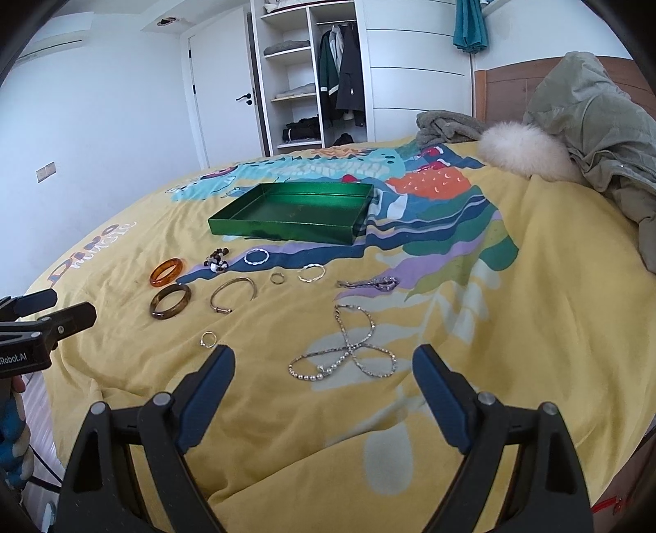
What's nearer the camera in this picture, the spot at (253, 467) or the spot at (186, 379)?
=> the spot at (186, 379)
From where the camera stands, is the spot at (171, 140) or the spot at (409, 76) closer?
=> the spot at (409, 76)
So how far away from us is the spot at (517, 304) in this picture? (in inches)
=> 6.9 inches
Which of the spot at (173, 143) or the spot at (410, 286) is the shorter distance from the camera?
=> the spot at (410, 286)
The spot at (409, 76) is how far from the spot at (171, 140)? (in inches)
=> 86.4 inches
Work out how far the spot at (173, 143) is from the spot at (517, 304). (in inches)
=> 109.7 inches
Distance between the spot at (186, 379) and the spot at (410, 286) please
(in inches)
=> 10.4 inches
